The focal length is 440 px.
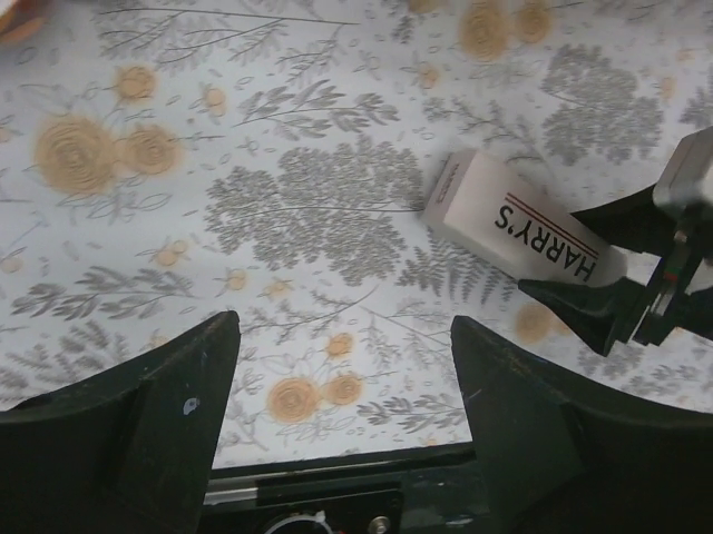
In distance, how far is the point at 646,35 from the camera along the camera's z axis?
13.47 inches

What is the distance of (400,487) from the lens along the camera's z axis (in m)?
0.395

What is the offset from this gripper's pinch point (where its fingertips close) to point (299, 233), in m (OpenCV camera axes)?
(-0.033, -0.045, 0.157)

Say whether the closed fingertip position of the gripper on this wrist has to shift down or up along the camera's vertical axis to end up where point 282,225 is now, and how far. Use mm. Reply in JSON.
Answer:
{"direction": "up", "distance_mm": 49}

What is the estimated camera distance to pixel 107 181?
265 mm

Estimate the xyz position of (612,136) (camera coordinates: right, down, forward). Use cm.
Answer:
(21.9, -11.1, 35.7)

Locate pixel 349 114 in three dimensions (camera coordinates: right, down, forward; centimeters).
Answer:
(0.1, -10.6, 29.5)

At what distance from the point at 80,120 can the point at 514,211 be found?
0.281 meters

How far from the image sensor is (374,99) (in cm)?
29.7

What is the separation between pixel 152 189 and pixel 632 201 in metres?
0.313

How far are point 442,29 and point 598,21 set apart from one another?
0.431 feet

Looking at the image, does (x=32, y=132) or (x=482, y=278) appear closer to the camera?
(x=32, y=132)

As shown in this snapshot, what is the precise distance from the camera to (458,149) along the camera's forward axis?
0.323 metres

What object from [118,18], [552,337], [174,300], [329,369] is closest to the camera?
[118,18]

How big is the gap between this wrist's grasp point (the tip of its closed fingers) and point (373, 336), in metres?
0.198

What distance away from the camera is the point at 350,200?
310 mm

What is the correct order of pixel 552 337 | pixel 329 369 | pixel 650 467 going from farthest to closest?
pixel 552 337 → pixel 329 369 → pixel 650 467

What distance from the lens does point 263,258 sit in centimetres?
30.4

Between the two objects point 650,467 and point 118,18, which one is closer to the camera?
point 650,467

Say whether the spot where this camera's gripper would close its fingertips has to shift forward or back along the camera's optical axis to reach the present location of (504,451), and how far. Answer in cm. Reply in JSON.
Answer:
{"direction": "back", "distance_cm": 5.1}

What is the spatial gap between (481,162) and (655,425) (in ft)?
0.848

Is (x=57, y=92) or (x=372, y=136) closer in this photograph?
(x=57, y=92)

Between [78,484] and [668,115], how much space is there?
1.532 ft

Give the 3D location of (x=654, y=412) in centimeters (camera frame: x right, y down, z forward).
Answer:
(4.9, 2.2, 6.8)

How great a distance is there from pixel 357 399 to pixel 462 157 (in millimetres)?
203

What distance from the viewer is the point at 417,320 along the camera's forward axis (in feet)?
1.149

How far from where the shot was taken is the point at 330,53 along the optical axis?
28.2cm
